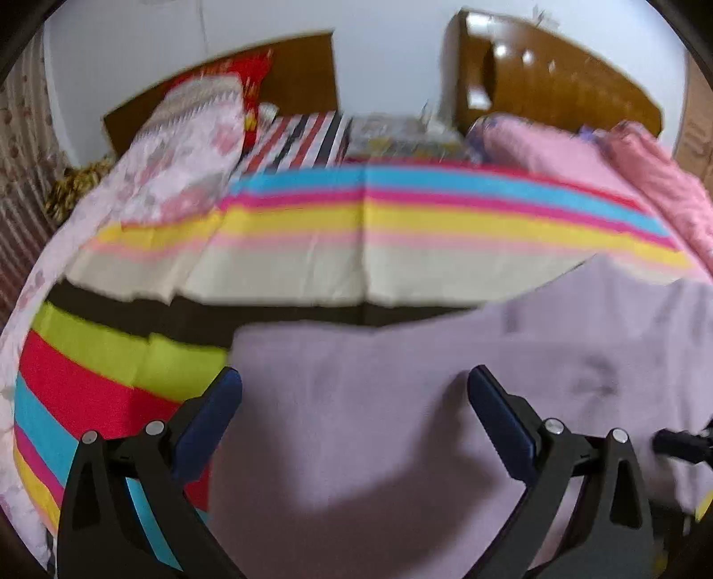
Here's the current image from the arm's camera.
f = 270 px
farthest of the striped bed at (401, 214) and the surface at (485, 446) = striped bed at (401, 214)
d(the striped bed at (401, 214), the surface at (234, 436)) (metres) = 0.228
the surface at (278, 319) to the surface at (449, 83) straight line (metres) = 1.432
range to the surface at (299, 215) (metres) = 0.261
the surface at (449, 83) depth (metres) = 1.003
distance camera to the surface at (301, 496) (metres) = 0.096
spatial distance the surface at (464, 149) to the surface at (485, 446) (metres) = 1.087
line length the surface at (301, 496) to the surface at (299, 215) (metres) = 0.236
